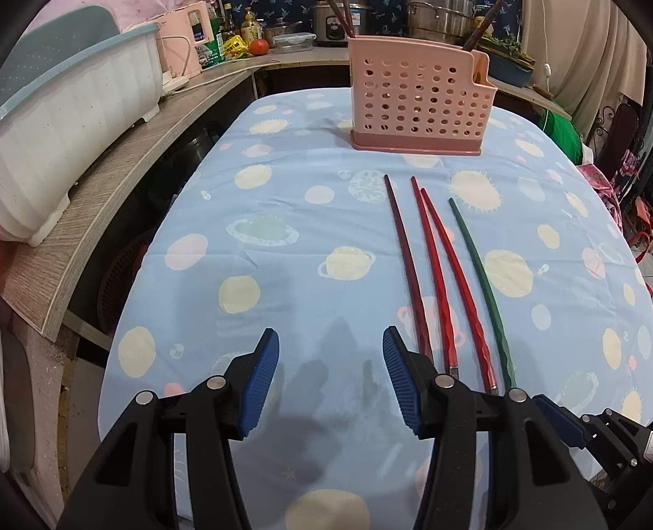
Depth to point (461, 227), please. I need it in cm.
21.7 centimeters

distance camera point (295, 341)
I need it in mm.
171 millimeters

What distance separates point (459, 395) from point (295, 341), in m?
0.123 meters

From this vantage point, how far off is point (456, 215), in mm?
226 millimeters

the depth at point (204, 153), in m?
0.532 meters

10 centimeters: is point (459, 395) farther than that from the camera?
No

